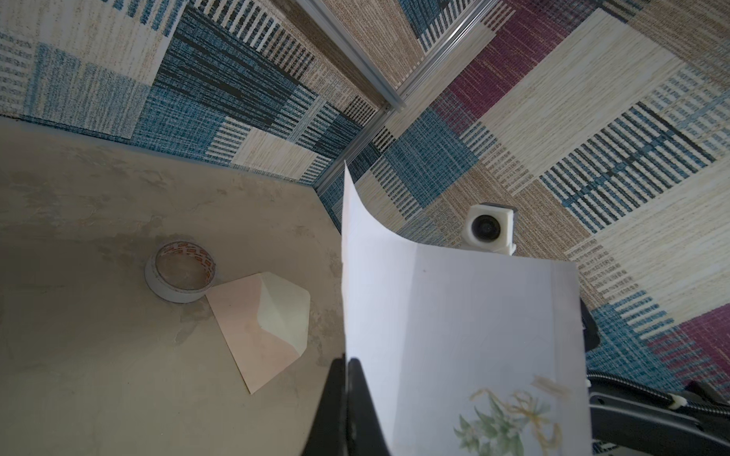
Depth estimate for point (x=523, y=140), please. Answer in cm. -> Around 67.6 cm.
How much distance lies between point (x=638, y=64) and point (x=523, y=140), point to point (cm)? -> 22.8 cm
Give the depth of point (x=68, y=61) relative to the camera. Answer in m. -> Estimated at 0.340 m.
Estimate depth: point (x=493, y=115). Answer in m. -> It's 0.709 m away.
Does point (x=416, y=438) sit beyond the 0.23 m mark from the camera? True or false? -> false
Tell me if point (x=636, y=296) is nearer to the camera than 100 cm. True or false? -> true
